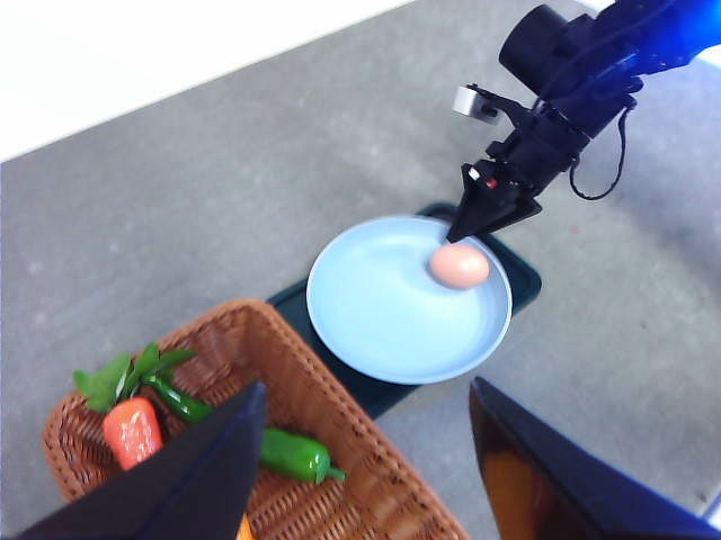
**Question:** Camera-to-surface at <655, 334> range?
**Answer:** 52.4 centimeters

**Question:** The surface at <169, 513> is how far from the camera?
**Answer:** 7.4 centimeters

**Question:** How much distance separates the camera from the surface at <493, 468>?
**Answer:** 10.5 centimeters

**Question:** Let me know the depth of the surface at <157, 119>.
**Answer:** 72.7 centimeters

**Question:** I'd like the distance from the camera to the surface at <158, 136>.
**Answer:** 70.5 centimeters

